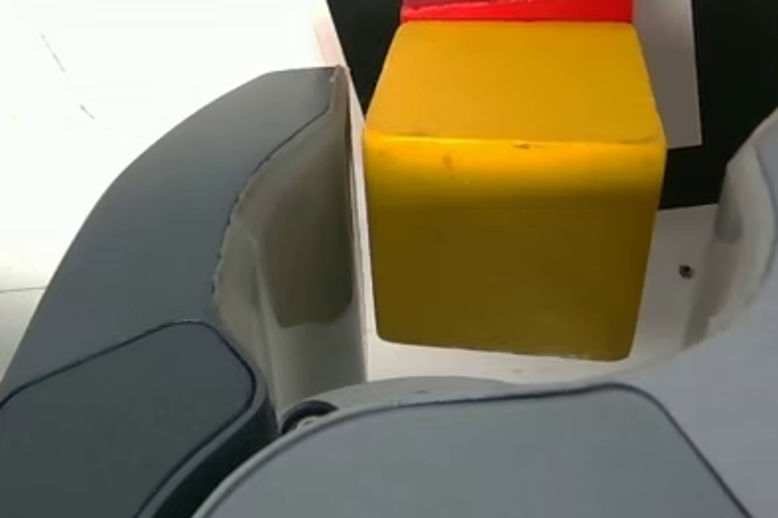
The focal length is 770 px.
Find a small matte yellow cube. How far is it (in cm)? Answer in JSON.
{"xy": [513, 140], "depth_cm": 10.2}
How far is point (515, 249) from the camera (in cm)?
10.9
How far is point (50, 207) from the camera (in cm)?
23.8
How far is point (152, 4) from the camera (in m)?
0.193
